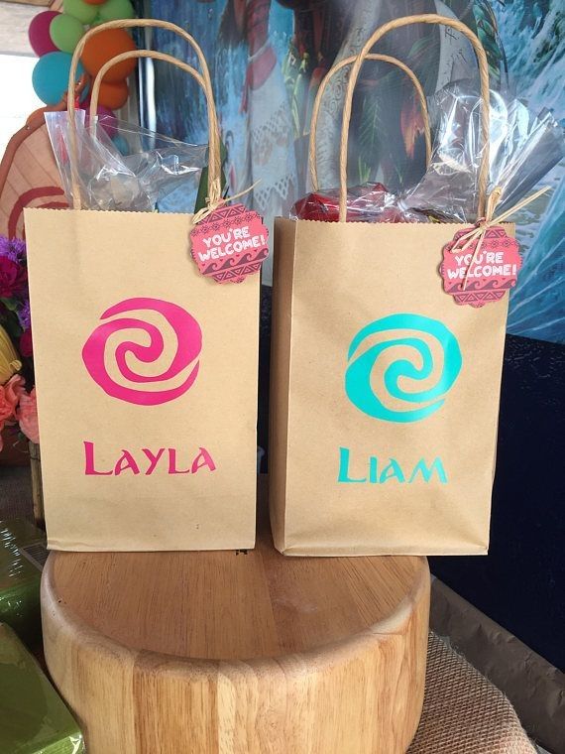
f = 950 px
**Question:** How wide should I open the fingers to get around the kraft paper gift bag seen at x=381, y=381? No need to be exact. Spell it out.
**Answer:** Fifteen centimetres.

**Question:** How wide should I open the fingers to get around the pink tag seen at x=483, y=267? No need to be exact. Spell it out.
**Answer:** Five centimetres.

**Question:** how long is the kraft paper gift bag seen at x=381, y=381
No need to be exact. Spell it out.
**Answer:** Thirty-four centimetres.

